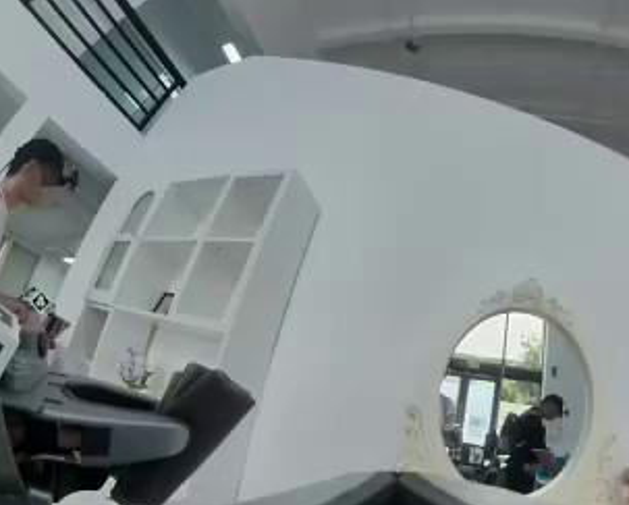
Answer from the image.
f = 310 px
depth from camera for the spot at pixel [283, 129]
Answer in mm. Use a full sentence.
The distance between the lens and the spot at pixel [283, 129] is 1914mm.
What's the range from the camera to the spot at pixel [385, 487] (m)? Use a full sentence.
Measured from the camera, the spot at pixel [385, 487] is 0.082m away.
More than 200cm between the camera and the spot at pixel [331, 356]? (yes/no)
No.
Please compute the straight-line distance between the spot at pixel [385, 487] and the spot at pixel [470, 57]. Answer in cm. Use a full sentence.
distance from the spot at pixel [385, 487] to the spot at pixel [470, 57] is roughly 527.6cm
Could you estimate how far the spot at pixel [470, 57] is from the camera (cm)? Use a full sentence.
The spot at pixel [470, 57] is at a depth of 392.8cm.
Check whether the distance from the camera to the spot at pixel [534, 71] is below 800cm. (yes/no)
Yes.
